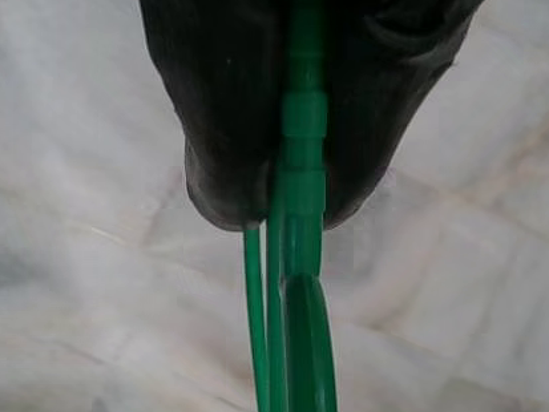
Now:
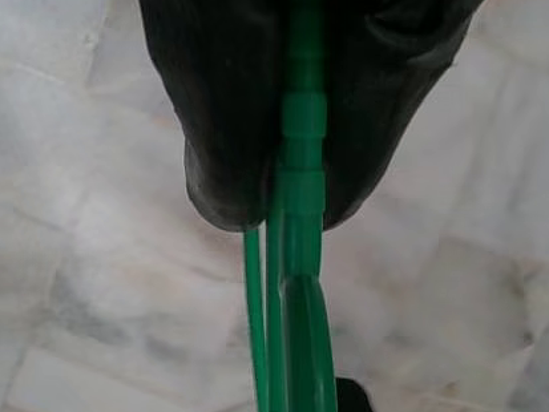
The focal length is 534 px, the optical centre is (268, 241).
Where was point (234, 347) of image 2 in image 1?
out of view
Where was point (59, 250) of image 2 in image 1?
[101, 380]
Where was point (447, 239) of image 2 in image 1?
[454, 381]
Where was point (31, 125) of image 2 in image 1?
[89, 276]
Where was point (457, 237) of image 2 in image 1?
[464, 379]
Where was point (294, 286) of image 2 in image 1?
on the gripper
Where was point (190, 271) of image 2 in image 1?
[217, 402]
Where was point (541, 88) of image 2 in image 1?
out of view
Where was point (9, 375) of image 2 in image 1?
out of view
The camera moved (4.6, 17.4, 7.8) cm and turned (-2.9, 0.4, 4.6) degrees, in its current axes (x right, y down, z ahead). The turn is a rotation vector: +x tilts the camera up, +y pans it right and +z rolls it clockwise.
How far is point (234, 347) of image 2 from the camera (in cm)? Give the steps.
Match in image 1: out of view, so can't triangulate
Depth ≈ 85.0 cm
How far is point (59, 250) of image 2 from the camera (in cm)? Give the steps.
Match in image 1: (101, 380)
Lens distortion: small
Corrected for the turn = (101, 380) rotated by (2.9, -0.4, -4.6) degrees = (109, 365)
Parallax in y = 365 - 250 = 115 px
Pixels from centre = 365 - 241 = 124 px
Depth = (focal length · move down - pixels from centre · move ahead) / parallax = (534 · 17.4 - 124 · 7.8) / 115 = (9291.6 - 967.2) / 115 = 8324.4 / 115 = 72.4 cm
